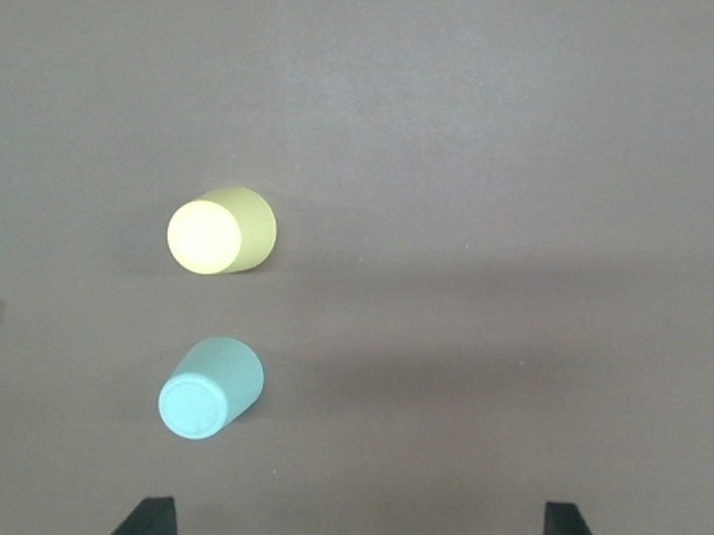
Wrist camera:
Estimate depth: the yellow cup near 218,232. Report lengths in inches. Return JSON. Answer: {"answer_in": 19.1}
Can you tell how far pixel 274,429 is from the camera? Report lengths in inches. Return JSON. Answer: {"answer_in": 23.3}
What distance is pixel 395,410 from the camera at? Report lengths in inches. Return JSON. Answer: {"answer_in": 22.7}
